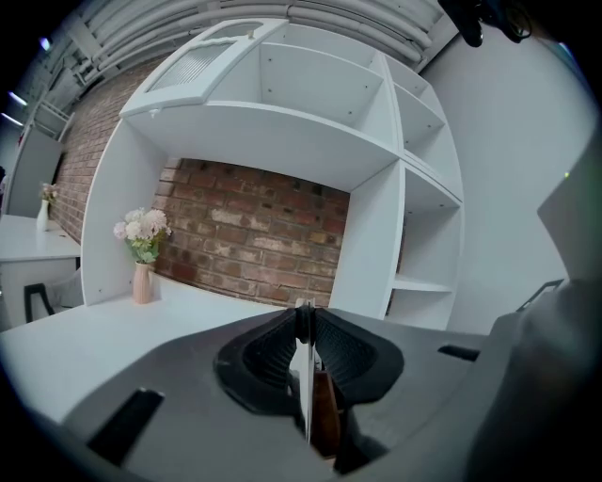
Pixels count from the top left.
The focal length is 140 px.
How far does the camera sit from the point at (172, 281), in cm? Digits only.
36.9
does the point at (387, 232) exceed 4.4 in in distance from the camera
Yes.
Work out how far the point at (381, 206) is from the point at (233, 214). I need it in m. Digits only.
0.465
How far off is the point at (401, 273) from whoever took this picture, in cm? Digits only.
48.2
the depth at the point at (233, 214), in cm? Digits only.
48.0
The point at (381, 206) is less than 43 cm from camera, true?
Yes.
